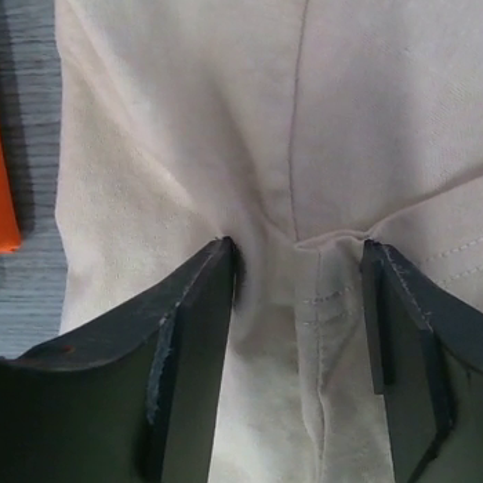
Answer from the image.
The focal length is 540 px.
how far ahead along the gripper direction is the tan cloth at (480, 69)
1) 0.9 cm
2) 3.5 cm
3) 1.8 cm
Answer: 2
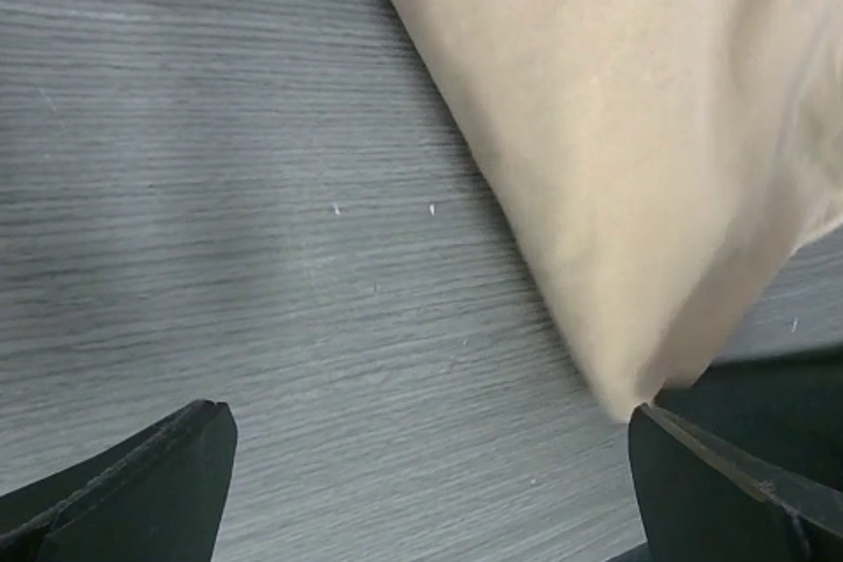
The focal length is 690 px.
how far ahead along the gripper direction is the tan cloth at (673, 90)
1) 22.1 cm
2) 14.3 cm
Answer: 2
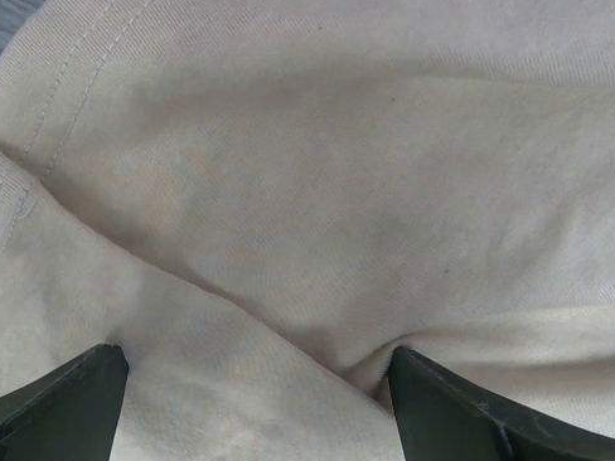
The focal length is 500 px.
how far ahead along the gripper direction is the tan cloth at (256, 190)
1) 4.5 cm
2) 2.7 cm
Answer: 2
